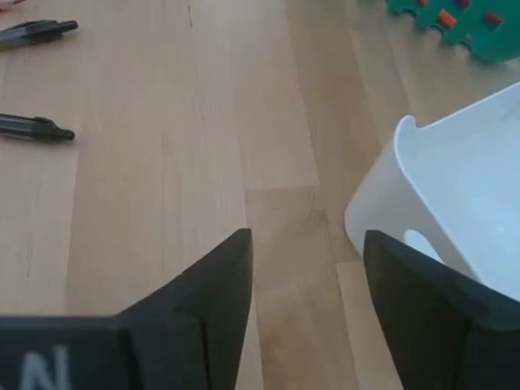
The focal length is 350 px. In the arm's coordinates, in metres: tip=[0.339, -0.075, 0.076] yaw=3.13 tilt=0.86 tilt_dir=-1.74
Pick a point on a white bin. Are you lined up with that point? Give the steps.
White bin: at (497, 206)
Spot straight below the gripper: (262, 304)
Gap right in the image ≈ 0.155 m
Gap up in the image ≈ 0.066 m
Image right, in the arm's axes = (cos(yaw), sin(yaw)) = (cos(3.13), sin(3.13)) = (-1.000, 0.012)
Image up, in the arm's axes = (-sin(yaw), cos(yaw)) = (-0.012, -1.000)
Move = gap right * image right + gap up * image up = 0.155 * (-1.000, 0.012) + 0.066 * (-0.012, -1.000) = (-0.156, -0.064) m
New position = tip + move = (0.339, -0.075) + (-0.156, -0.064) = (0.183, -0.139) m
Distance to move = sqrt((-0.156)^2 + (-0.064)^2) = 0.169 m
Lined up (within 0.02 m)? 0.169 >= 0.02, so no
